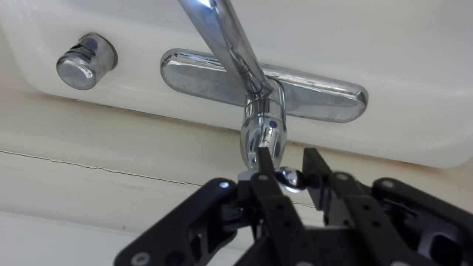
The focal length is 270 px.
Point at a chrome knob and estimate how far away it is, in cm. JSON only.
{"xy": [89, 59], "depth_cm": 29.0}
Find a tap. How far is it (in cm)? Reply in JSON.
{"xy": [211, 13], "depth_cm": 16.4}
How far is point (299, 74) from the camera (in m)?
0.326
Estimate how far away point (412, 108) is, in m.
0.354
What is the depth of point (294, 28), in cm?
30.6
